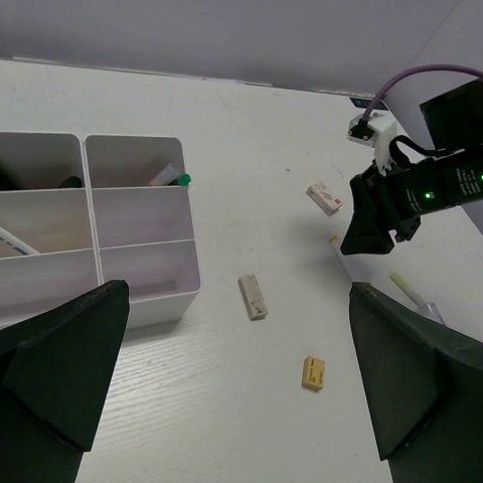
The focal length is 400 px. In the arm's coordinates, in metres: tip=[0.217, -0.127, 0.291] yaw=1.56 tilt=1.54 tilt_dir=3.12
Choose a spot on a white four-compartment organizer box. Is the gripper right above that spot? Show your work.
White four-compartment organizer box: at (116, 226)
Where the gripper would land: (123, 438)
Error right in the picture ≈ -0.053 m
Error up in the picture ≈ 0.188 m
Picture right, in the arm's axes = (cos(yaw), sin(yaw)) = (cos(1.56), sin(1.56)) = (0.011, 1.000)
Picture up, in the arm's axes = (-sin(yaw), cos(yaw)) = (-1.000, 0.011)
Move = error right * picture right + error up * picture up = -0.053 * (0.011, 1.000) + 0.188 * (-1.000, 0.011) = (-0.189, -0.051) m
Goal = tip + move = (0.217, -0.127) + (-0.189, -0.051) = (0.028, -0.178) m
Distance to move = sqrt((-0.189)^2 + (-0.051)^2) = 0.196 m
Lined up (within 0.02 m)? 0.196 >= 0.02, so no
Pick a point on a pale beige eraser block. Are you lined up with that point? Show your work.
Pale beige eraser block: at (253, 297)
Where the gripper would land: (123, 438)
Error right in the picture ≈ 0.120 m
Error up in the picture ≈ 0.166 m
Picture right, in the arm's axes = (cos(yaw), sin(yaw)) = (cos(1.56), sin(1.56)) = (0.011, 1.000)
Picture up, in the arm's axes = (-sin(yaw), cos(yaw)) = (-1.000, 0.011)
Move = error right * picture right + error up * picture up = 0.120 * (0.011, 1.000) + 0.166 * (-1.000, 0.011) = (-0.165, 0.122) m
Goal = tip + move = (0.217, -0.127) + (-0.165, 0.122) = (0.052, -0.005) m
Distance to move = sqrt((-0.165)^2 + 0.122^2) = 0.205 m
Lined up (within 0.02 m)? 0.205 >= 0.02, so no
